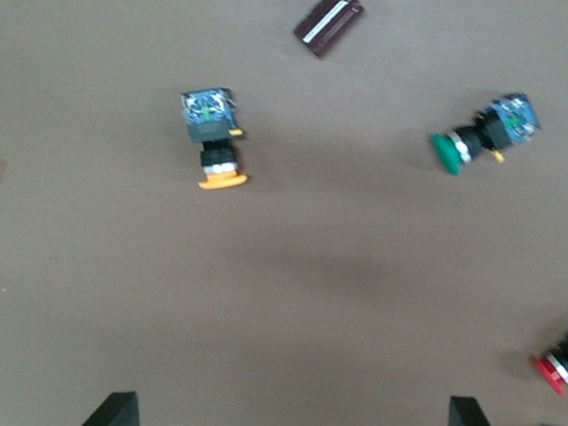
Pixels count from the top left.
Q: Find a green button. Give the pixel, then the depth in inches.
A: x=482, y=135, 16.0 in
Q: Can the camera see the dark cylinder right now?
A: yes
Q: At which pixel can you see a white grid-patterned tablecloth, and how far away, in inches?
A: This photo doesn't show any white grid-patterned tablecloth.
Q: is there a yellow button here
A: yes
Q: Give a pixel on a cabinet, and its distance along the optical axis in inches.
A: I can't spot any cabinet.
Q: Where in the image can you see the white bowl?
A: I can't answer that: there isn't a white bowl in the photo.
